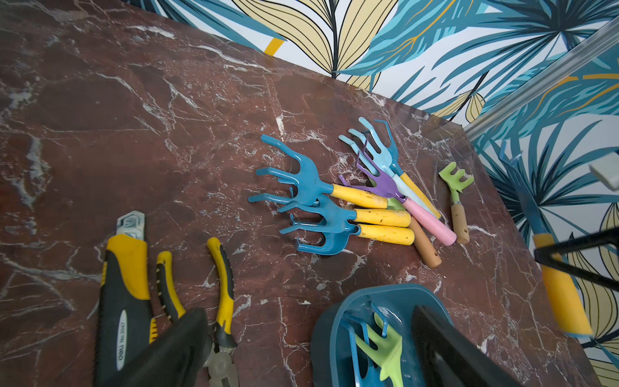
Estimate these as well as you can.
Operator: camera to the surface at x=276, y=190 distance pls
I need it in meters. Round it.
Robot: 0.30 m
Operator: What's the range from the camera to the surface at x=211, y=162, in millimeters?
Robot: 271 mm
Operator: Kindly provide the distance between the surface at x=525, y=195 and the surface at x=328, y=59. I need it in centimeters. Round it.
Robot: 64 cm
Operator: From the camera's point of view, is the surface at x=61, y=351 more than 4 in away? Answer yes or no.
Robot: yes
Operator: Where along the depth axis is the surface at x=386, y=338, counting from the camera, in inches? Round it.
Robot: 10 in
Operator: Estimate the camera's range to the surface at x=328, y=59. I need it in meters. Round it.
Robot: 0.45 m
